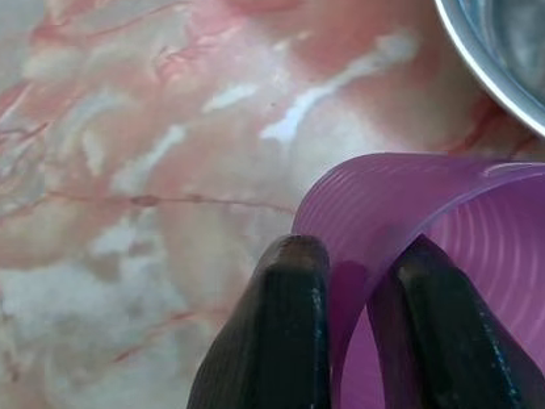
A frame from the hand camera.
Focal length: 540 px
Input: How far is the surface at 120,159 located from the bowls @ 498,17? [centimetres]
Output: Around 16.6 cm, point to point.
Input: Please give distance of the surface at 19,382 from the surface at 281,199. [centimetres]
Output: It's about 12.4 cm.
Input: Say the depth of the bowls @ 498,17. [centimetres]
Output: 20.9 cm or so.
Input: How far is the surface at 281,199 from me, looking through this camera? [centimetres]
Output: Roughly 20.9 cm.
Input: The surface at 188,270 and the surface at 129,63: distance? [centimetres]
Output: Around 10.2 cm.
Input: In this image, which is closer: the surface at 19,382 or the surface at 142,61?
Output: Going with the surface at 19,382.
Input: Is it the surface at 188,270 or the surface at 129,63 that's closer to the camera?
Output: The surface at 188,270, by the look of it.
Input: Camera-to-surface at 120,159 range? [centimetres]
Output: Approximately 23.2 cm.
